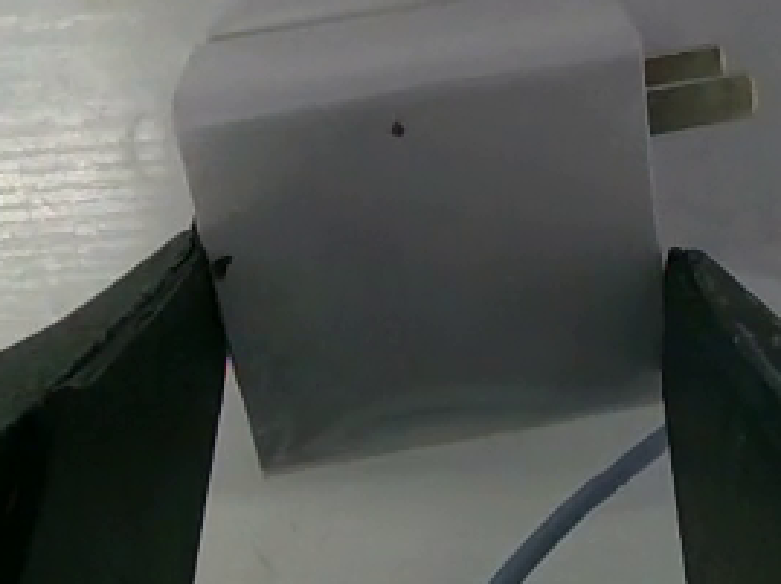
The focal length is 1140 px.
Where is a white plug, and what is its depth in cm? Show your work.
Location: (422, 181)
Edge pixels: (447, 2), (518, 426)
Size in pixels = sqrt((518 - 447)**2 + (426 - 2)**2) = 430 px
Actual size ~ 5.7 cm
Depth = focal length * actual size / size in pixels = 1140 * 5.7 / 430 = 15.1 cm
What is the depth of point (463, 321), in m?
0.14
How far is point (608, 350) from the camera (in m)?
0.15
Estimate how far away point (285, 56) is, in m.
0.14
